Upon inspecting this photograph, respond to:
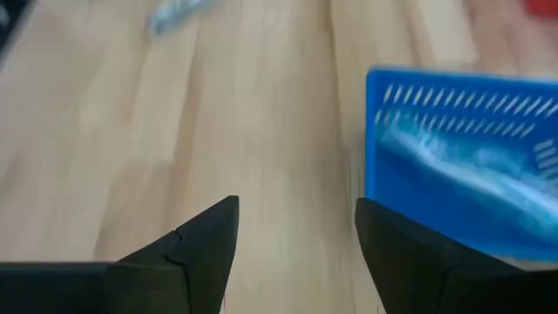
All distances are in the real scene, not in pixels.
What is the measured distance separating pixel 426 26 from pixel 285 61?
14.8cm

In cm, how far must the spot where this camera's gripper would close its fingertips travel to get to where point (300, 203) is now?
10.4

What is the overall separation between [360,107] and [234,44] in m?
0.138

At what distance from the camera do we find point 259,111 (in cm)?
24.6

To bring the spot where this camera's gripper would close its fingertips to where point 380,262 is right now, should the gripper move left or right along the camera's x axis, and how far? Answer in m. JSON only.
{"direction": "right", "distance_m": 0.021}

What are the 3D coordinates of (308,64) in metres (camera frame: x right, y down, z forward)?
(0.030, -0.089, 0.267)

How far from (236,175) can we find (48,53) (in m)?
0.240

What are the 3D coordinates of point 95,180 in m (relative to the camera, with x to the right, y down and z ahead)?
(-0.145, 0.017, 0.225)

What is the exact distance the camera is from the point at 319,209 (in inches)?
8.23

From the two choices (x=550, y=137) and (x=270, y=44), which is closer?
(x=550, y=137)

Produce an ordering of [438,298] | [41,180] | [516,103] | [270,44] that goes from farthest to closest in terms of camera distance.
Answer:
[270,44] > [41,180] > [516,103] > [438,298]

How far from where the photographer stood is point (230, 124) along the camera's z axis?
0.793 ft

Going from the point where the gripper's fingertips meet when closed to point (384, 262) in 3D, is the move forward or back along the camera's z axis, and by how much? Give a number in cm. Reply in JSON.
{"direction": "back", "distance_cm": 2.6}

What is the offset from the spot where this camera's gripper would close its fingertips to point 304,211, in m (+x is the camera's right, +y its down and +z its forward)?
(0.010, 0.021, 0.100)

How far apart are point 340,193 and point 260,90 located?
0.116m

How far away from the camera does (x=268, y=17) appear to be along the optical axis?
0.294m

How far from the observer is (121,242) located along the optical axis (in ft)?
0.668

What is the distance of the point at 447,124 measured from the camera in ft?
0.715

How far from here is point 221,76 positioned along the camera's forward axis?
0.866 feet

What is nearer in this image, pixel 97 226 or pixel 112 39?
pixel 97 226

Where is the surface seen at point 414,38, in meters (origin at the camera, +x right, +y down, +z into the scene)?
(0.135, -0.117, 0.276)

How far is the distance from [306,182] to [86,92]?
22.0 cm

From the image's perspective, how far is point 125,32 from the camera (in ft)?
0.957

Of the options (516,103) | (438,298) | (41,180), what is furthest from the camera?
(41,180)

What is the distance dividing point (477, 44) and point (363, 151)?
0.548 feet

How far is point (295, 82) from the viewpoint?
0.847ft

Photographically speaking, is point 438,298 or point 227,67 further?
point 227,67
